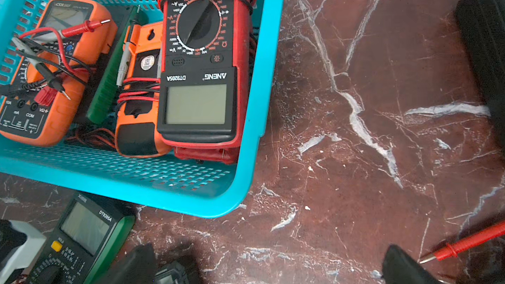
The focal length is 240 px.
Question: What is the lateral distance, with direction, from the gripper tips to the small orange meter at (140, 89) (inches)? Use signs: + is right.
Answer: -6.0

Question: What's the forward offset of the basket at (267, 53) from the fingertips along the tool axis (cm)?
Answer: 13.6

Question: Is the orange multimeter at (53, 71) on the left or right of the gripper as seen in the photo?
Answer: left

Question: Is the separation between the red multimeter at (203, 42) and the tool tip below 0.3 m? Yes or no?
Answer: yes

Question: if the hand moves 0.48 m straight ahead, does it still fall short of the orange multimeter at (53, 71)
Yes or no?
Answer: no

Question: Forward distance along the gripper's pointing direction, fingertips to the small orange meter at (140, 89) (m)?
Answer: 0.206

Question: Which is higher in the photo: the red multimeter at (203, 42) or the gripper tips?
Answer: the red multimeter at (203, 42)

